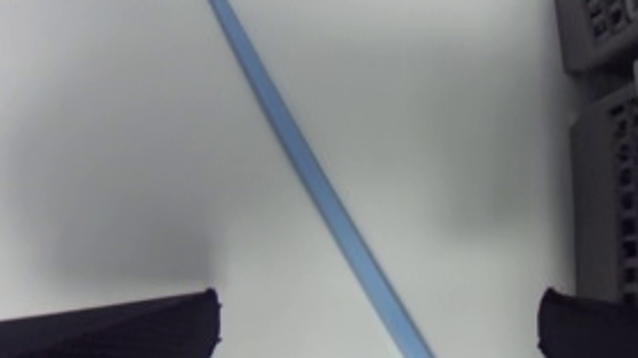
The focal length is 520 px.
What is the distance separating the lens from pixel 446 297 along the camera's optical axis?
0.14 metres

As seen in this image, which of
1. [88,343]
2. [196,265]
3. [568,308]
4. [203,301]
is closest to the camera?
[88,343]

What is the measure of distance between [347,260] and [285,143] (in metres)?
0.04

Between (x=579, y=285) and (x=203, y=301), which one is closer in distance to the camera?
(x=203, y=301)

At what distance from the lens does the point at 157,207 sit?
0.451ft

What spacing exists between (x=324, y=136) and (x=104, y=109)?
0.06 m

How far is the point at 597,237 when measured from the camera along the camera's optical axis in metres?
0.13

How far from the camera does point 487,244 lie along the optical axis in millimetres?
148

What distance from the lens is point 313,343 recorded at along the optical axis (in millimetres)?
137

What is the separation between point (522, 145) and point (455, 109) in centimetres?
2.5

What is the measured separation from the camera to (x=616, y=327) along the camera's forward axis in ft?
0.24

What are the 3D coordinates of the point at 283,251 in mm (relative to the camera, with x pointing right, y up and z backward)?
(-10, -19, -140)

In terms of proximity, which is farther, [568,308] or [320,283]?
[320,283]

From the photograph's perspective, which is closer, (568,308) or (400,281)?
(568,308)

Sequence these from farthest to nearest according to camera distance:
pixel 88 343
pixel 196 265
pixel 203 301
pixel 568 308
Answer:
pixel 196 265 > pixel 203 301 > pixel 568 308 > pixel 88 343

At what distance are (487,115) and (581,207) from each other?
0.136 feet

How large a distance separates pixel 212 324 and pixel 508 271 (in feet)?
0.29

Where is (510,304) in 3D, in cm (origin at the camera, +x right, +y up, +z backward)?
(5.7, -3.8, -14.6)

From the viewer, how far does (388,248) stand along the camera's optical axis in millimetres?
144

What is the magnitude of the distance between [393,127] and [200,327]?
79mm

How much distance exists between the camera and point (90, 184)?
5.34 inches

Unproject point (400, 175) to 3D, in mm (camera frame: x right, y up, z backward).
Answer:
(23, 1, -148)

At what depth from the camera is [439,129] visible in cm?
15.3
